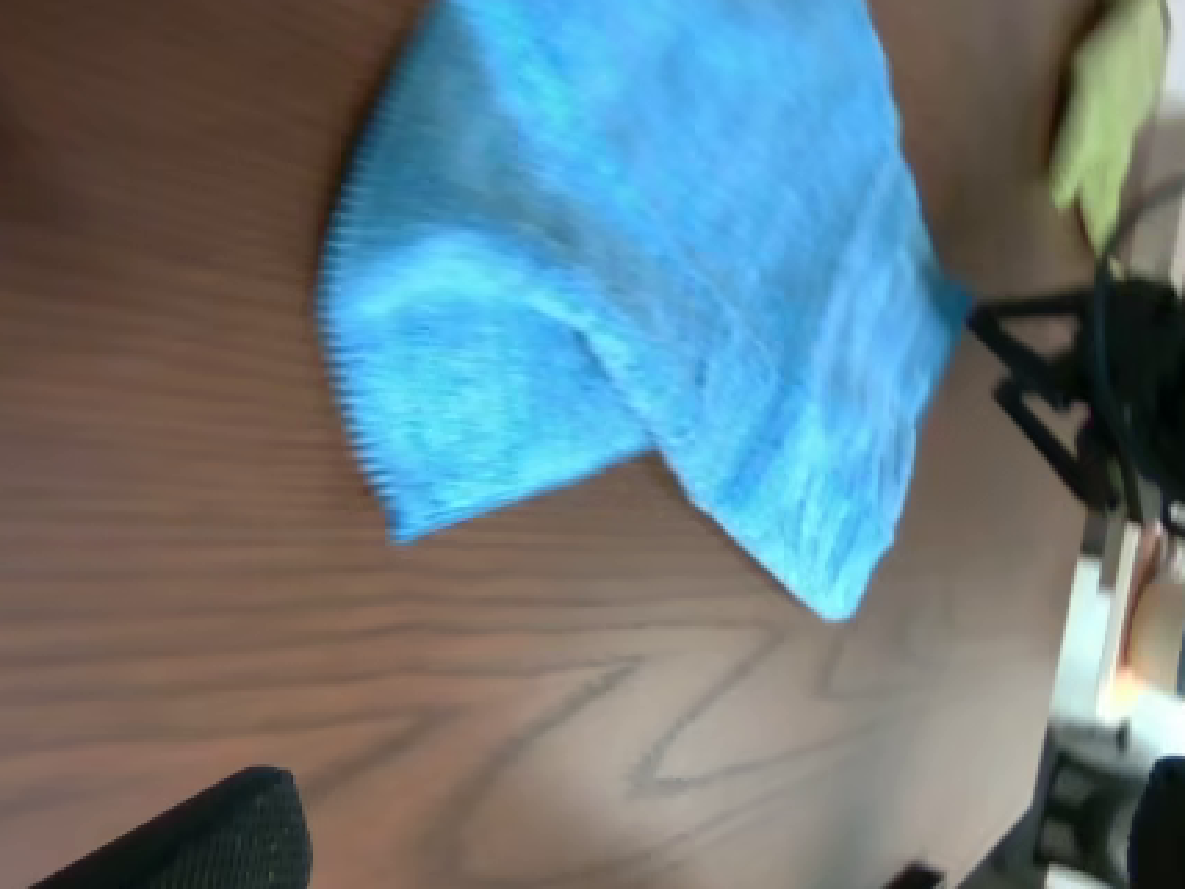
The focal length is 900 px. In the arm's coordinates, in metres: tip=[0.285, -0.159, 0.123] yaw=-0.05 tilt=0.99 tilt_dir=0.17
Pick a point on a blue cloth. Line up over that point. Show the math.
Blue cloth: at (629, 278)
Going straight down, the gripper lands at: (98, 552)
Offset right in the picture ≈ 0.151 m
Offset up in the picture ≈ 0.046 m
Picture right, in the arm's axes = (cos(yaw), sin(yaw)) = (cos(-0.05), sin(-0.05)) = (0.999, -0.050)
Picture up, in the arm's axes = (-sin(yaw), cos(yaw)) = (0.050, 0.999)
Move = offset right × picture right + offset up × picture up = 0.151 × (0.999, -0.050) + 0.046 × (0.050, 0.999) = (0.153, 0.038) m
Target = tip + move = (0.285, -0.159) + (0.153, 0.038) = (0.438, -0.121) m
Length of the move = √(0.153² + 0.038²) = 0.158 m
Lined up before moving (within 0.02 m)? 0.158 ≥ 0.02, so no
